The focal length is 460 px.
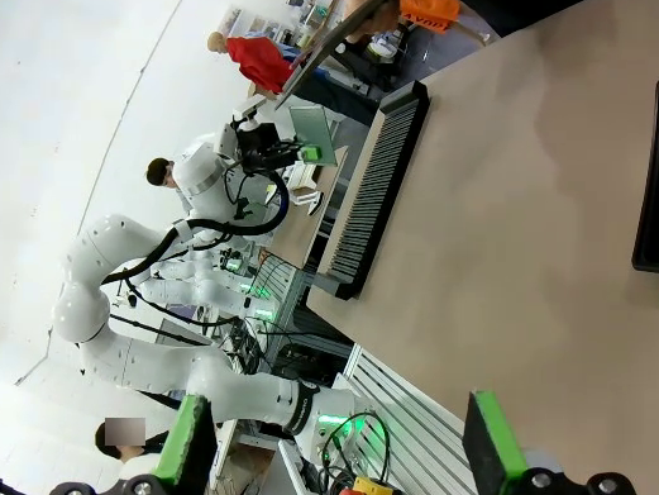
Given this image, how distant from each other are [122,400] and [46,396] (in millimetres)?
933

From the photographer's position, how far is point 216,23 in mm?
4662

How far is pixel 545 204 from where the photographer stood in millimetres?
486

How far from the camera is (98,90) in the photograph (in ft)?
14.25

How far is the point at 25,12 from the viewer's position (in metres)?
3.88

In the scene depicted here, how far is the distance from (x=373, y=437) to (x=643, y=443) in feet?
2.36

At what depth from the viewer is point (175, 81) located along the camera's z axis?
4619 mm

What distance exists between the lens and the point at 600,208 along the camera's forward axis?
403 millimetres

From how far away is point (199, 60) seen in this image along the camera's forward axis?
4.66 metres

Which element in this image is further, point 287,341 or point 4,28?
point 4,28

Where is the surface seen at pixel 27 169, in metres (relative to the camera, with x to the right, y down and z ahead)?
(-3.311, -0.904, 4.188)

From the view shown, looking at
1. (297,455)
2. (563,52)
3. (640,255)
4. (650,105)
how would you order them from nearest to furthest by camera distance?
(640,255)
(650,105)
(563,52)
(297,455)

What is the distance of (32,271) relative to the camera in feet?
14.35

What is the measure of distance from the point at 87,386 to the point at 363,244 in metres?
4.85

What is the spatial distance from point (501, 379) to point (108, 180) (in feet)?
16.17

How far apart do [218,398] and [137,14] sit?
16.109 feet

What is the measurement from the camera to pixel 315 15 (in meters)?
4.76

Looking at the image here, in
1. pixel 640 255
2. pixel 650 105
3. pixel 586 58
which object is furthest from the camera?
pixel 586 58

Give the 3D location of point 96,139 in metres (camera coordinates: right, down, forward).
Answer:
(-2.523, -1.197, 4.425)

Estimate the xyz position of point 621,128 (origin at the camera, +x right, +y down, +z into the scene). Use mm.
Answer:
(308, -129, 402)

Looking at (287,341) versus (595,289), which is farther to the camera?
(287,341)

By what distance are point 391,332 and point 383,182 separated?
0.34 meters

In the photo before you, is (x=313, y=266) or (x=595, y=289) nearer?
(x=595, y=289)
